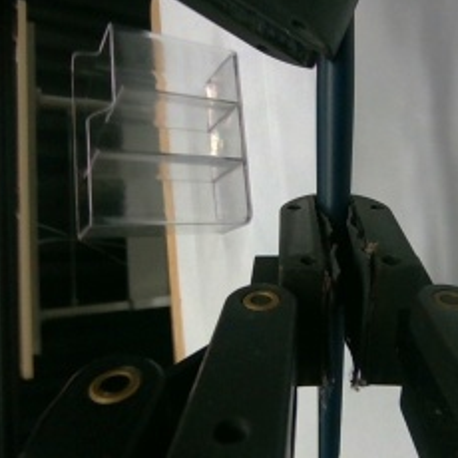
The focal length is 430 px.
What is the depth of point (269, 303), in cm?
6.9
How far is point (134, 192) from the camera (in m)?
0.256
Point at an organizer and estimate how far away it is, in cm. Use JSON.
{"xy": [160, 152], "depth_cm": 26.7}
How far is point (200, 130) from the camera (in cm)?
28.5
